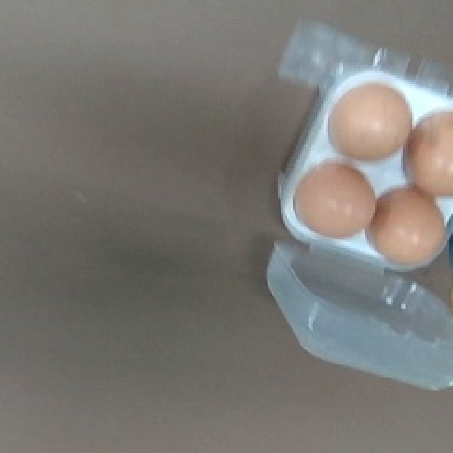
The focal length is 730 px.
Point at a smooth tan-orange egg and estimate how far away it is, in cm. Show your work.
Location: (450, 148)
Opposite edges: (446, 112), (446, 194)
Size in the image = 194 - 112 = 82 px
Physical size ≈ 4.3 cm
Depth = focal length · physical size / size in the image = 730 · 4.3 / 82 = 38.3 cm
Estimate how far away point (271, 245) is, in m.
0.46
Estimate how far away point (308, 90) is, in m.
0.41
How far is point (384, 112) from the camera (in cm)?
36.8
